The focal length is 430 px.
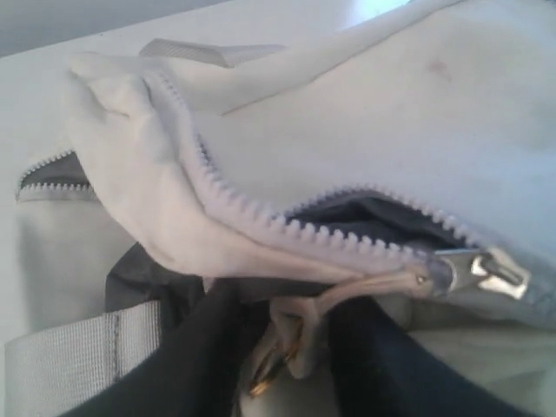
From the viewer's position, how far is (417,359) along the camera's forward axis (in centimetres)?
7.7

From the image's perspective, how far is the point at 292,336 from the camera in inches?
4.49

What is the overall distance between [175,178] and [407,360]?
8.2cm

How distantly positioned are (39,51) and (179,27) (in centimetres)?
14.7

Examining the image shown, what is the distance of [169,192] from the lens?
12.6cm

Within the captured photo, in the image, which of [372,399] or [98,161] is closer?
[372,399]

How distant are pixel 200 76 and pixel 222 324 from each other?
17.6 cm

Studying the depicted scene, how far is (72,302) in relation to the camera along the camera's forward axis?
0.713 ft

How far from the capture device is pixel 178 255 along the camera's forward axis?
12.0cm

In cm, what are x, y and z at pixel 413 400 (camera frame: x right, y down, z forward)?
(2.0, 3.1, 6.4)

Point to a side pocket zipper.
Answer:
[43, 169]

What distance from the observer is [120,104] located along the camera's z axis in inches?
6.36

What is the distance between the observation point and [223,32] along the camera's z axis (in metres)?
0.494

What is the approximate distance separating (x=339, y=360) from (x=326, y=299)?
0.016m

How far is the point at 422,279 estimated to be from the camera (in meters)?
0.100

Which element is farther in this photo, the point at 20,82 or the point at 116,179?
the point at 20,82

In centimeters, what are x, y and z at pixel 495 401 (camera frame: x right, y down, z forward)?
(3.2, 3.1, 6.4)

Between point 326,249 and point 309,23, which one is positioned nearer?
point 326,249

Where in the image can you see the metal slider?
[481,274]
